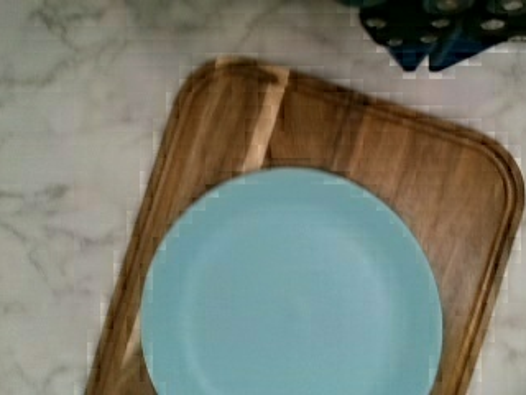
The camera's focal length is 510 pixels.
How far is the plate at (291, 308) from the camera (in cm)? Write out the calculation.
Real size ~ 24.1 cm
Edge pixels: (147, 281), (434, 281)
Apparent size = 434 - 147 = 287 px
Distance = focal length * real size / apparent size = 510 * 24.1 / 287 = 42.8 cm
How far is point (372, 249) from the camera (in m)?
0.429
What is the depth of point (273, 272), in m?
0.442
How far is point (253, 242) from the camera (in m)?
0.441
